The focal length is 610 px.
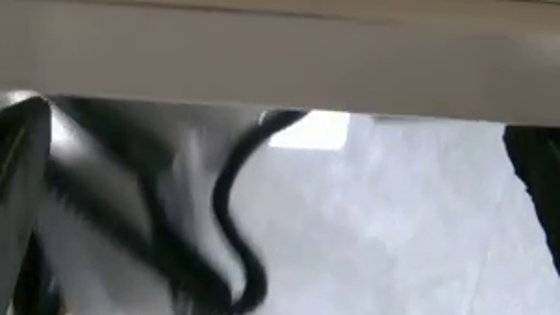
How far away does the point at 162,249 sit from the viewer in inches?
20.86

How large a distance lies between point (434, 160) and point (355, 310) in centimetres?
25.7

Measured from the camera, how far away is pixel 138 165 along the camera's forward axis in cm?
51.8

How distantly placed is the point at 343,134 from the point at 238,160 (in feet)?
0.446

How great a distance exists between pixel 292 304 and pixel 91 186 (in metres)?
0.458

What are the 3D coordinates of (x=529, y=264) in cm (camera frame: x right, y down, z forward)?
(34.0, 14.6, 86.5)

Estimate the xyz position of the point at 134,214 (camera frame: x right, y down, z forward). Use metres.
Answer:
(-0.126, 0.049, 0.519)

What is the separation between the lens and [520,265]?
0.865 metres

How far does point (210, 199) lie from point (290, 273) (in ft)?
0.539

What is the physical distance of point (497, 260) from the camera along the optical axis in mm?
859

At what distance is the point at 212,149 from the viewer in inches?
30.04

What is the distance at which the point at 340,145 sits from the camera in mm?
769

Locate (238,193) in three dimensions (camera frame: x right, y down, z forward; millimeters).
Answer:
(-56, 47, 795)

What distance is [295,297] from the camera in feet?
2.876

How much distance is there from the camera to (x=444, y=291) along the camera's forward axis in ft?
2.882

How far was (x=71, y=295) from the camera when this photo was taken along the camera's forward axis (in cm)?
54.2
